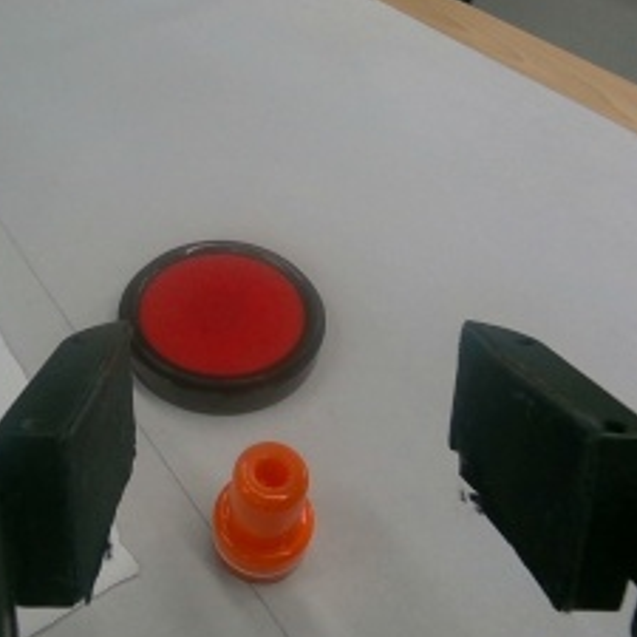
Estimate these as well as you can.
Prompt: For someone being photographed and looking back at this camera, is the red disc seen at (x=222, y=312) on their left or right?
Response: right

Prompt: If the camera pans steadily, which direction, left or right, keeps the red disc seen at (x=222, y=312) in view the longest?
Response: left

